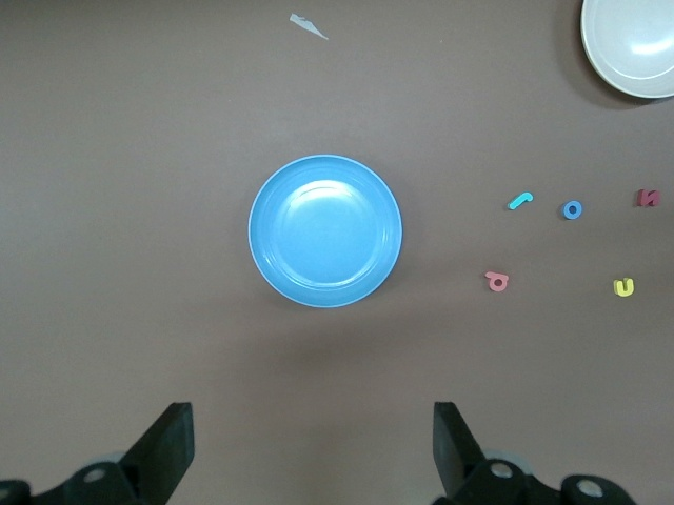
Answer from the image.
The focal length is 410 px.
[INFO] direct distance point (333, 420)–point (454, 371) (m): 0.187
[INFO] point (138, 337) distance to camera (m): 0.563
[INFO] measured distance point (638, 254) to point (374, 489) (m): 0.509
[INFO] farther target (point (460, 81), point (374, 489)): point (374, 489)
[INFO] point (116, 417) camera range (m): 0.580
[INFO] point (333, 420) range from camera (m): 0.587
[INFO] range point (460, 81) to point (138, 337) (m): 0.553
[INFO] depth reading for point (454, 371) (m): 0.581
